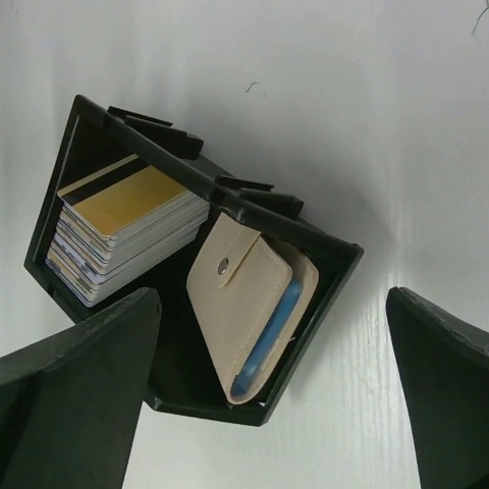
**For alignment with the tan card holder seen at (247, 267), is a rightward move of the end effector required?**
no

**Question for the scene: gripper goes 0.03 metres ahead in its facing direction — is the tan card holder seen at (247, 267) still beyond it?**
yes

